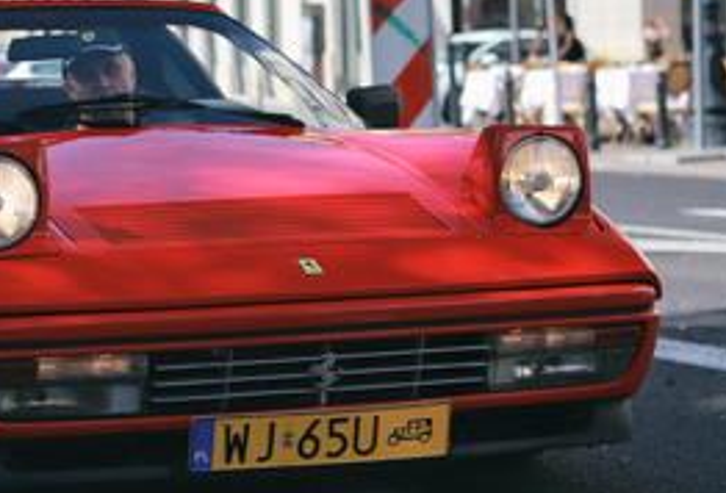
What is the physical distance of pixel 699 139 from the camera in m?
23.7

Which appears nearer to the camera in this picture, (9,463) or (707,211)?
(9,463)

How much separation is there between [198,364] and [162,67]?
1.56 m

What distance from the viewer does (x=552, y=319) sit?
5.33m

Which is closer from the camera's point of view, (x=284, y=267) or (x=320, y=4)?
(x=284, y=267)

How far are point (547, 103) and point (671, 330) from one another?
1767 centimetres

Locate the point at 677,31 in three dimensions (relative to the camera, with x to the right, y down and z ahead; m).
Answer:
(5.49, -3.76, 43.19)

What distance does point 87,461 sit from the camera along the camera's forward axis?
509 cm

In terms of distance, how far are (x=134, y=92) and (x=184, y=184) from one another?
3.05 ft

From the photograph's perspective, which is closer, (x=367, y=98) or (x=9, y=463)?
(x=9, y=463)

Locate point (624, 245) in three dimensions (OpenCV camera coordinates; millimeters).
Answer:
(588, -3, 5557)

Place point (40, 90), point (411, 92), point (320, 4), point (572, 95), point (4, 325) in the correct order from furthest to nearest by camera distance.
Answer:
point (320, 4)
point (572, 95)
point (411, 92)
point (40, 90)
point (4, 325)

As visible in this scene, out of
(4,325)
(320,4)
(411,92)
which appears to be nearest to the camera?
(4,325)

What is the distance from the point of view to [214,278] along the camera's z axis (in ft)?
16.6

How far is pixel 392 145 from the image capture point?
594 cm

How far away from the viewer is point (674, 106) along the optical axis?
26919 millimetres

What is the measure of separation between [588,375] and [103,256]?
1142 mm

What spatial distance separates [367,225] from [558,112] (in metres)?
19.0

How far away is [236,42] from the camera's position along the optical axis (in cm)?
662

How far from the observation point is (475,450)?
5.36 m

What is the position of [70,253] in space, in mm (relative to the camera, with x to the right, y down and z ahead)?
(-608, 15, 5042)

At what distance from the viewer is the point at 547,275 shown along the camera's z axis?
17.6 feet

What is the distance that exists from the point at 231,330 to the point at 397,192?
27.3 inches
